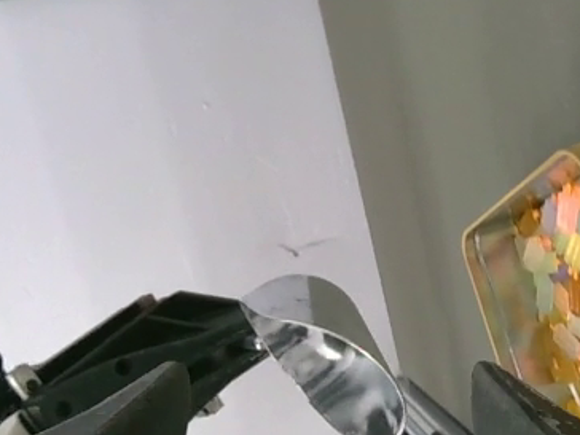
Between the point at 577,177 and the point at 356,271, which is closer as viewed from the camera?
the point at 577,177

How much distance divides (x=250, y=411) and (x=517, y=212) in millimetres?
712

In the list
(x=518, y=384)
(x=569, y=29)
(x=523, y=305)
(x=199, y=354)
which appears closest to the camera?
(x=518, y=384)

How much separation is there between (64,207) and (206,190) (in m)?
0.213

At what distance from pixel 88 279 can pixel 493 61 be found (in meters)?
0.731

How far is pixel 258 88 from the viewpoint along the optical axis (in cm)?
100.8

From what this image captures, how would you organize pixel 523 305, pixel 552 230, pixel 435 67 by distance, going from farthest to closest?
pixel 435 67 > pixel 523 305 > pixel 552 230

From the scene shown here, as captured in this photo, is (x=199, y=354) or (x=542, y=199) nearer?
(x=199, y=354)

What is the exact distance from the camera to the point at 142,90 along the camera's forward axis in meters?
0.989

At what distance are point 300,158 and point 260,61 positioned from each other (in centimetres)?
16.0

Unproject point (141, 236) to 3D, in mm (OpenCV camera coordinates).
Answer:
(-230, 32, 1001)

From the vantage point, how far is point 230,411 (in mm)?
1030

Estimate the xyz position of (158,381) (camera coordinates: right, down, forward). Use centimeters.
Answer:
(-2.6, 3.3, 12.3)

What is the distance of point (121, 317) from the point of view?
0.343 m

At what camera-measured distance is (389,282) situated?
0.940m

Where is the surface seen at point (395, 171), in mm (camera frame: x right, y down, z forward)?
(132, -56, 779)

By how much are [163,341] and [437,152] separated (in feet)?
1.273

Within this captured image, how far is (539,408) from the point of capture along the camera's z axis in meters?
0.102

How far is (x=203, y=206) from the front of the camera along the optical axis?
1010 mm

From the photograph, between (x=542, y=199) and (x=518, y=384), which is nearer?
(x=518, y=384)

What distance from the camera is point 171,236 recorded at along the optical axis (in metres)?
1.007

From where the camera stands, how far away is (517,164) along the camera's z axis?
18.36 inches

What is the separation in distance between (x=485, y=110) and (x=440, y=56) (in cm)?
9.0
